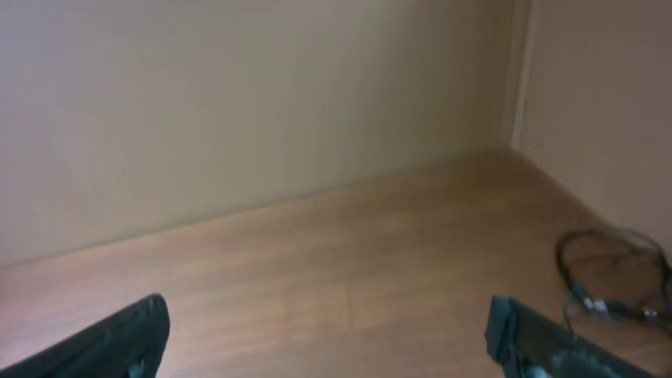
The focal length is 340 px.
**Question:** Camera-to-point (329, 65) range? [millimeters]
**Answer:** 700

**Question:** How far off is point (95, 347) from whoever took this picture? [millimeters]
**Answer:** 66

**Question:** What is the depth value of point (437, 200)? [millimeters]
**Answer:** 750

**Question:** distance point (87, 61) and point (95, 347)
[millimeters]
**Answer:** 749

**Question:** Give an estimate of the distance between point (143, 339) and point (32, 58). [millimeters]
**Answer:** 781

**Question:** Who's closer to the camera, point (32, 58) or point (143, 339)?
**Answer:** point (143, 339)

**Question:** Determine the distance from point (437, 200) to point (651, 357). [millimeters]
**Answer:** 411

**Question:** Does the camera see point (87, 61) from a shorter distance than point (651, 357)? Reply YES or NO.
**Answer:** NO

